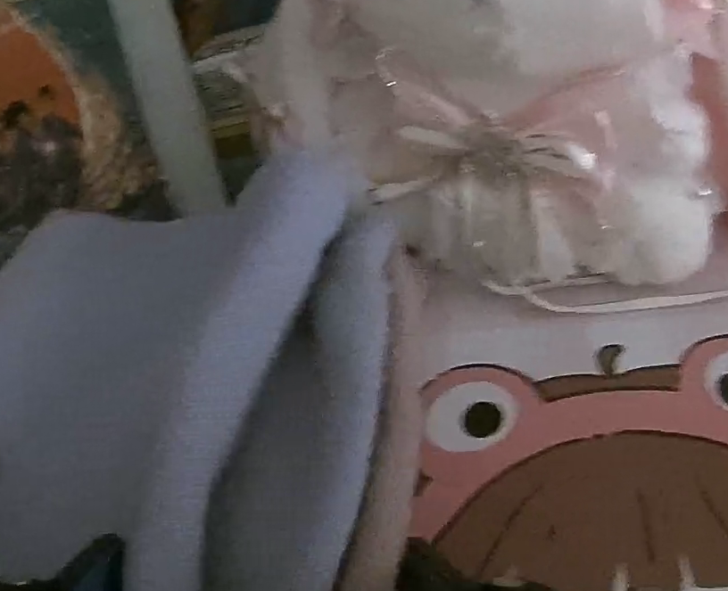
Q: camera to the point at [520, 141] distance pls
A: roughly 21.8 centimetres
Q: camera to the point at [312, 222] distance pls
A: roughly 21.0 centimetres
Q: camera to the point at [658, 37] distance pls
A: roughly 18.7 centimetres
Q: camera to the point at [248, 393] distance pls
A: roughly 14.4 centimetres
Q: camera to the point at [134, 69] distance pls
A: roughly 27.0 centimetres
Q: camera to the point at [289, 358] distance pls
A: roughly 15.4 centimetres
